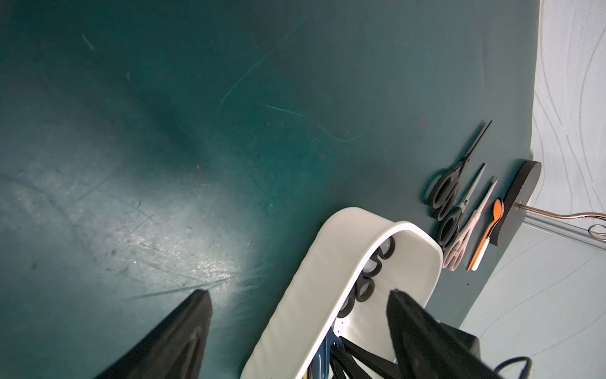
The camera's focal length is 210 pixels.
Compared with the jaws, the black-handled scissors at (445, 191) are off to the right.
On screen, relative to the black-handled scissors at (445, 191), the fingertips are lower.
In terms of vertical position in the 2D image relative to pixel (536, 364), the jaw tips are further up.
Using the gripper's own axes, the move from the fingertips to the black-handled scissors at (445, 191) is 21.9 cm right, 6.6 cm down and 21.9 cm forward.
